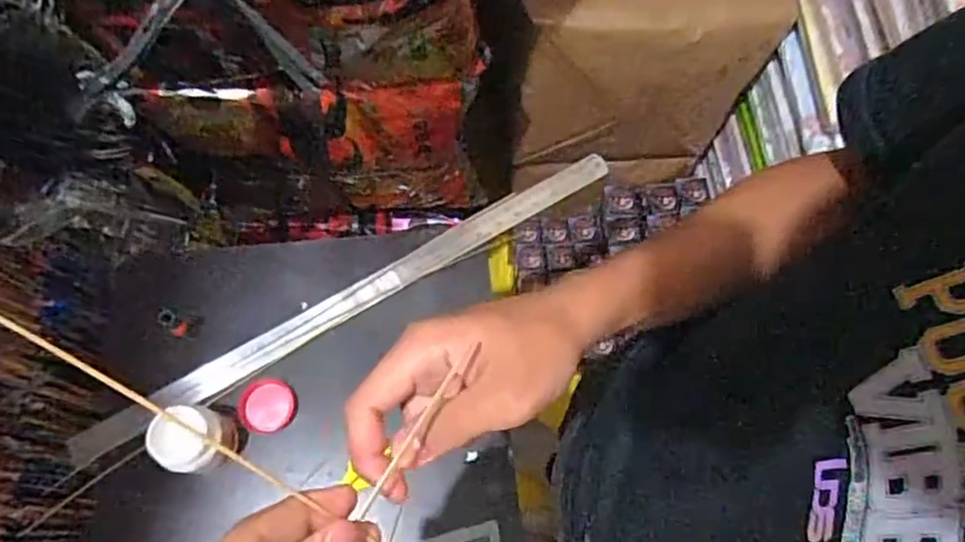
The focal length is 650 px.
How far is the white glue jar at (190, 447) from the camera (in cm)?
59.7
